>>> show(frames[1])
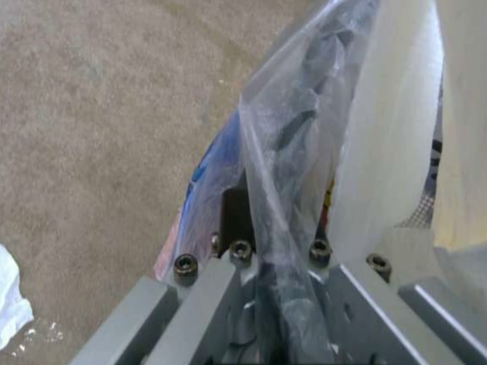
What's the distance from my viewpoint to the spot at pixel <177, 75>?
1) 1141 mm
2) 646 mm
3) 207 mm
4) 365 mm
2
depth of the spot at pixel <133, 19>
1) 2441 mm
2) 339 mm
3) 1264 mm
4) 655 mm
4
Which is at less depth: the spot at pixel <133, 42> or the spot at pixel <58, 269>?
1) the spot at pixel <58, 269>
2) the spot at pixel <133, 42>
1
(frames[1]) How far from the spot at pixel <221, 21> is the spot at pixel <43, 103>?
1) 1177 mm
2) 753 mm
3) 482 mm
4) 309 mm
3
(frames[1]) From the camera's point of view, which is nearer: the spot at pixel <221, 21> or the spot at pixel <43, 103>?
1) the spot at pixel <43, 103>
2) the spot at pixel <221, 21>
1
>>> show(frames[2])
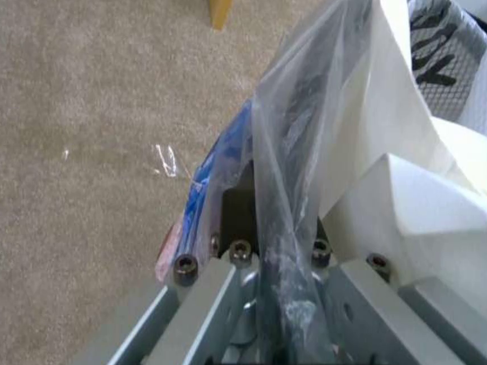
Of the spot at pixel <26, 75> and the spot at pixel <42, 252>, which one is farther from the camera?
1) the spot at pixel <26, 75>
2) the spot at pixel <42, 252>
1
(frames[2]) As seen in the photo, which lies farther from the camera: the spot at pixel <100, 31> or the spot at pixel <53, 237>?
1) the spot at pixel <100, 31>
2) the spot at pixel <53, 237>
1
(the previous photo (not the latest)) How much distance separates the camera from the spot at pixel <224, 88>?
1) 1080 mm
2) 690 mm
2
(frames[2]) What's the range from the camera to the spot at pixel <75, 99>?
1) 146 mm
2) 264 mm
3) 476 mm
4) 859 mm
3
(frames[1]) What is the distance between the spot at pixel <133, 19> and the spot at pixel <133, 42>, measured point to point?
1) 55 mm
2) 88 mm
1
